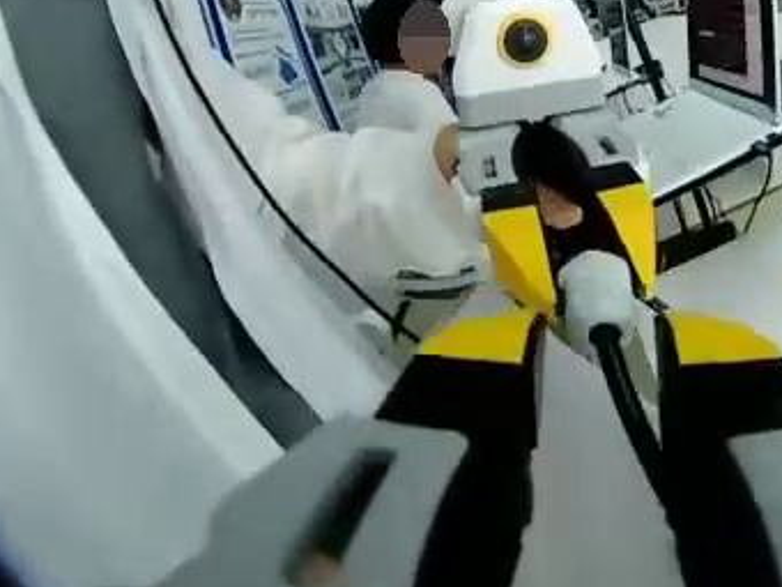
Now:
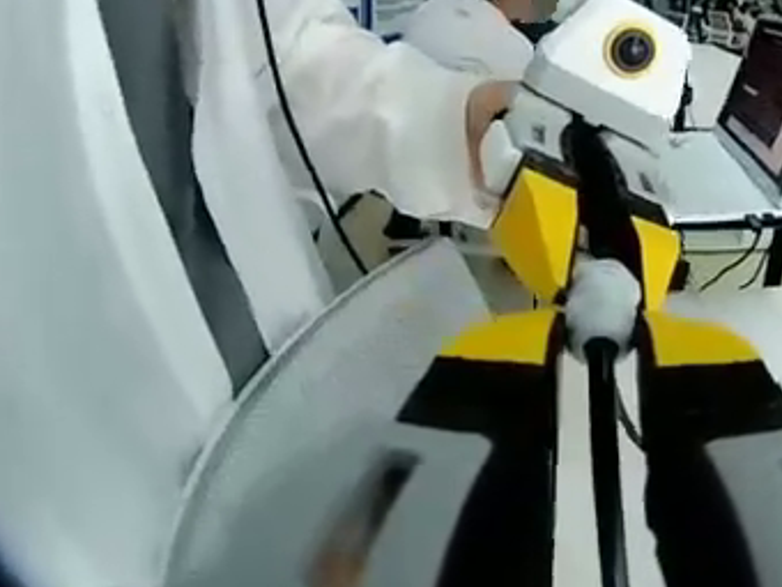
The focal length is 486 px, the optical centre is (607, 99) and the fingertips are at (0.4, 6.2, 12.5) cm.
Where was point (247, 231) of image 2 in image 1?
[297, 354]
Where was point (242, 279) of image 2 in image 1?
[305, 397]
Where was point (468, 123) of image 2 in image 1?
[443, 173]
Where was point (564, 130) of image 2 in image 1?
[513, 145]
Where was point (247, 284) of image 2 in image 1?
[311, 400]
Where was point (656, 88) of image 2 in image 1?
[569, 60]
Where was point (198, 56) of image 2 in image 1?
[195, 210]
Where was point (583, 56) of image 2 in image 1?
[488, 71]
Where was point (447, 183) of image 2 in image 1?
[450, 227]
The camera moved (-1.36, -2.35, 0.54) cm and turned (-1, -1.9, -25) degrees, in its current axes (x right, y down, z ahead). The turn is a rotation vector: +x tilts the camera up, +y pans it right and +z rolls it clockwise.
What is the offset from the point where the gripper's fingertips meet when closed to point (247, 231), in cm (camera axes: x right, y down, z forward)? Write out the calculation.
Same point in image 1: (297, 354)
Lens distortion: too large to triangulate
Estimated depth ≈ 20.1 cm
Right of the camera ≈ -19.3 cm
Down from the camera ≈ 7.1 cm
From the fingertips = (right, down, depth) - fingertips = (-19.3, 7.1, 20.1) - (0.4, 6.2, 12.5) = (-19.7, 0.9, 7.6) cm
Is that point where the fingertips would close? no
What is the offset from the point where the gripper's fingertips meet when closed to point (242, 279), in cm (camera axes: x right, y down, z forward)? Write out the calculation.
Same point in image 1: (305, 397)
Lens distortion: too large to triangulate
Estimated depth ≈ 18.8 cm
Right of the camera ≈ -19.0 cm
Down from the camera ≈ 9.4 cm
From the fingertips = (right, down, depth) - fingertips = (-19.0, 9.4, 18.8) - (0.4, 6.2, 12.5) = (-19.4, 3.2, 6.3) cm
Is that point where the fingertips would close? no
